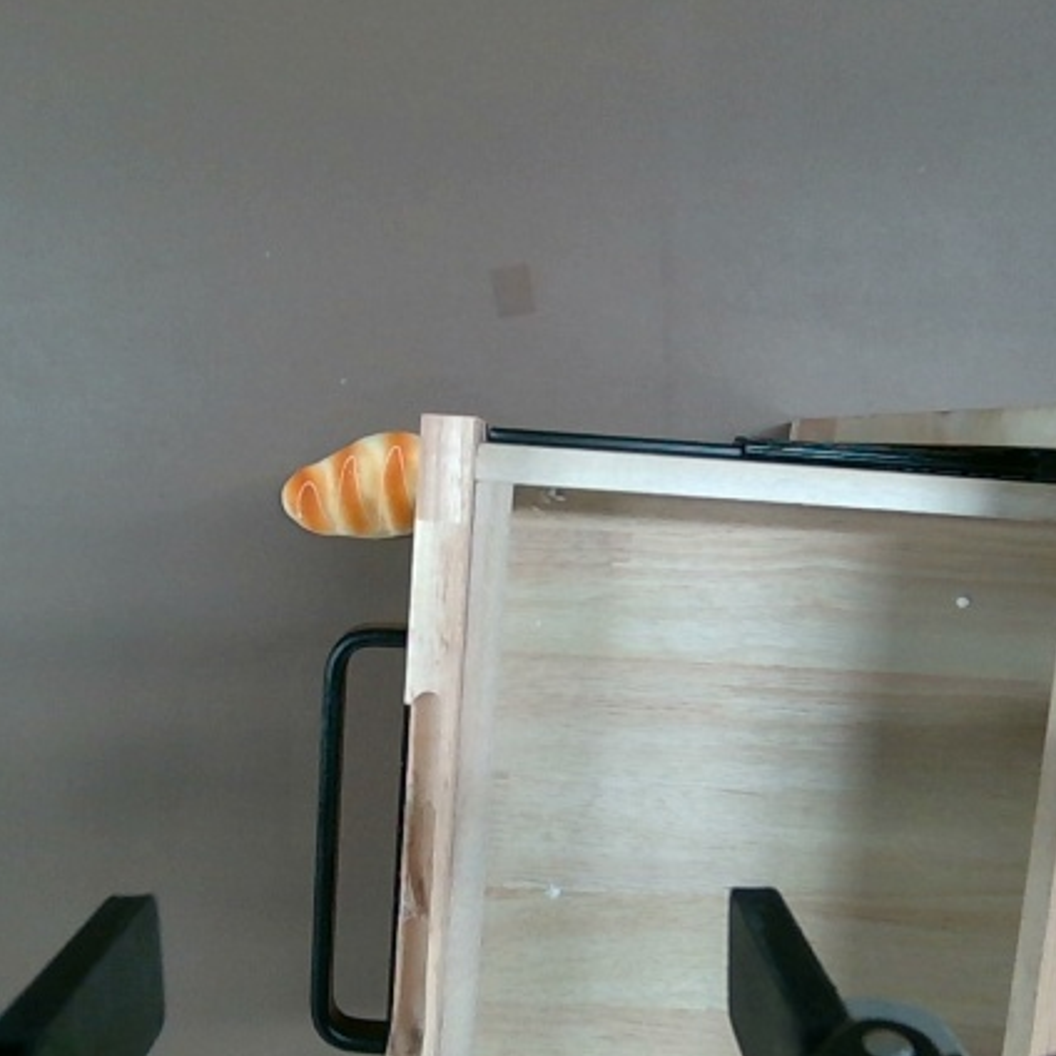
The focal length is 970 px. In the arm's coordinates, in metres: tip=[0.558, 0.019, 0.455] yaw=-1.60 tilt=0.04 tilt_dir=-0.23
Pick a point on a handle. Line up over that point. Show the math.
Handle: pixel (349, 1034)
Going straight down, the gripper lands at: (466, 660)
Error right in the image ~ -0.051 m
Error up in the image ~ -0.168 m
Image right, in the arm's axes = (cos(yaw), sin(yaw)) = (cos(-1.60), sin(-1.60)) = (-0.029, -1.000)
Image up, in the arm's axes = (-sin(yaw), cos(yaw)) = (1.000, -0.029)
Move = error right * image right + error up * image up = -0.051 * (-0.029, -1.000) + (-0.168) * (1.000, -0.029) = (-0.167, 0.056) m
Target = tip + move = (0.558, 0.019) + (-0.167, 0.056) = (0.391, 0.075) m
Distance to move = sqrt((-0.167)**2 + 0.056**2) = 0.176 m
Lined up before moving (within 0.02 m)? 0.176 >= 0.02, so no
